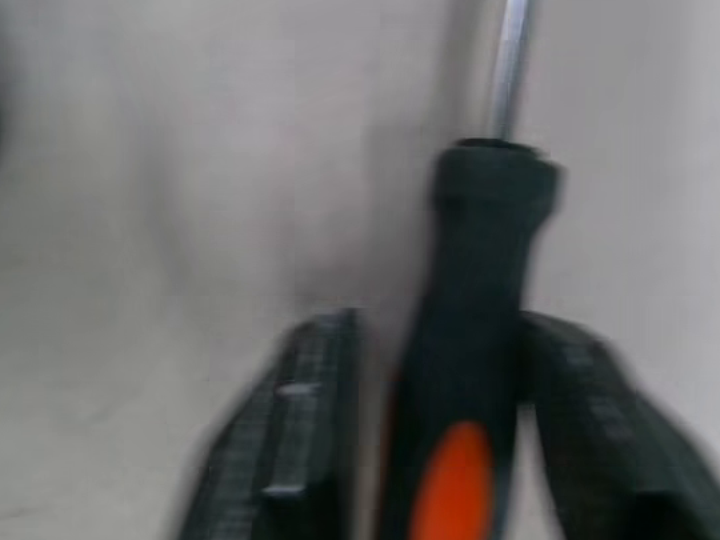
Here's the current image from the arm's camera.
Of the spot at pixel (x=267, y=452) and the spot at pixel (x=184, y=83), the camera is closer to the spot at pixel (x=267, y=452).
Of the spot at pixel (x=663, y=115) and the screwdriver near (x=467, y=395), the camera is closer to the screwdriver near (x=467, y=395).
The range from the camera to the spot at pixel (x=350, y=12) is 9.6 cm.
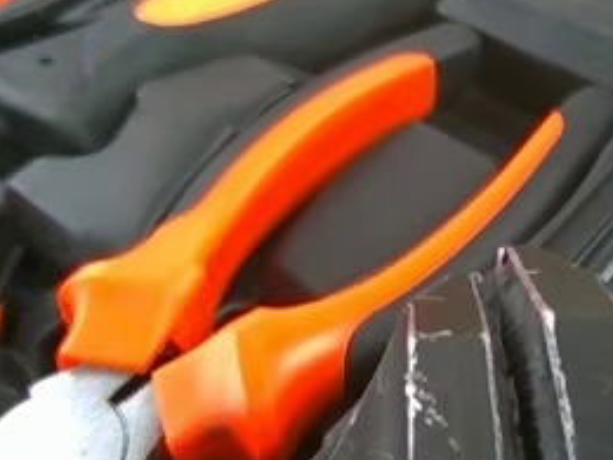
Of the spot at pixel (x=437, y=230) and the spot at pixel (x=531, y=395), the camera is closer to the spot at pixel (x=531, y=395).
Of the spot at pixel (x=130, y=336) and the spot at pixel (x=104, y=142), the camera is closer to the spot at pixel (x=130, y=336).
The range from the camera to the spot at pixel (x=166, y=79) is 17.8 cm.
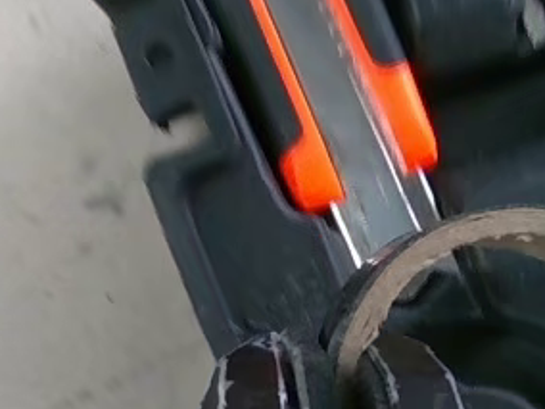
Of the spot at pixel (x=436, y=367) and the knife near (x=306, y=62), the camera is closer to the spot at pixel (x=436, y=367).
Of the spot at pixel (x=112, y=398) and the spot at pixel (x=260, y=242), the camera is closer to the spot at pixel (x=260, y=242).
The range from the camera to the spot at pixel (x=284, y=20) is 14.2 cm.
